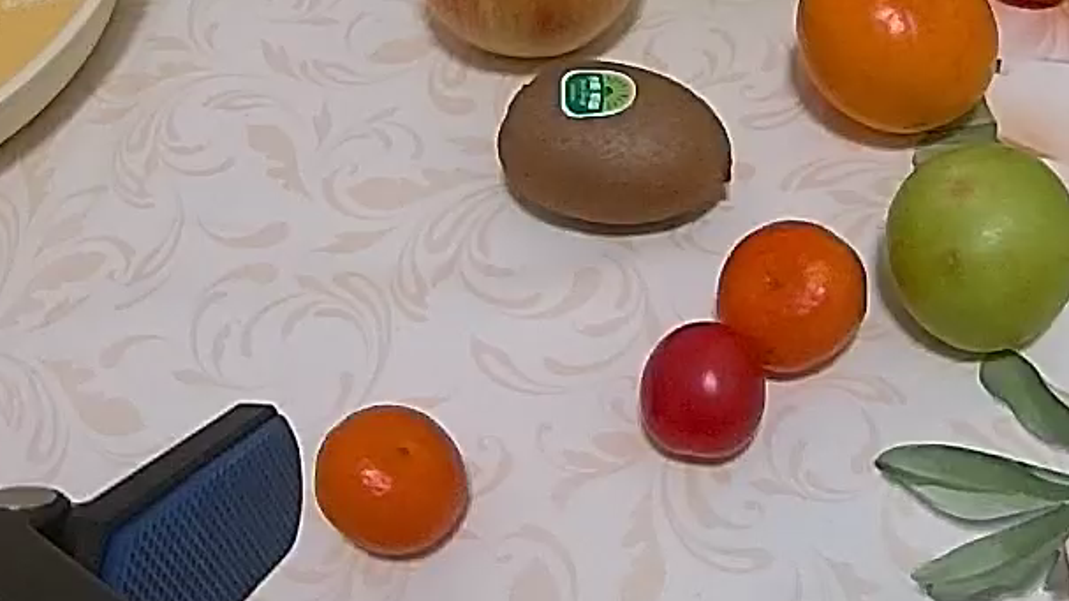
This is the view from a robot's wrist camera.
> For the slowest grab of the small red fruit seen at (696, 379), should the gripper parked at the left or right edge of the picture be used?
left
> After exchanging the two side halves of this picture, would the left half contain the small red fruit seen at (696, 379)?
yes
